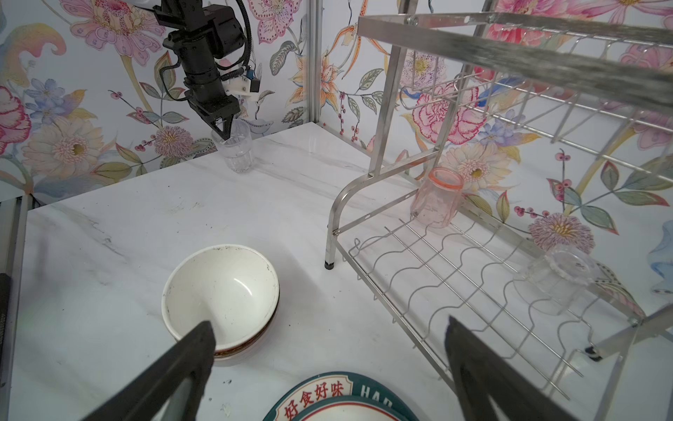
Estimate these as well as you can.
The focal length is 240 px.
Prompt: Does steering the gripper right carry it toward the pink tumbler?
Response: Yes.

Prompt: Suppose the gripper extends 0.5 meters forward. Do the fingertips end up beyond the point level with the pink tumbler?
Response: Yes.

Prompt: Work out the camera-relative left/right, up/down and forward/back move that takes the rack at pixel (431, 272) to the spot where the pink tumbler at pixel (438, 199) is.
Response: Right 0.003 meters, then up 0.119 meters, then back 0.020 meters.

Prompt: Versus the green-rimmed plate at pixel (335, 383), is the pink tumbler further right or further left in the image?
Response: Right.

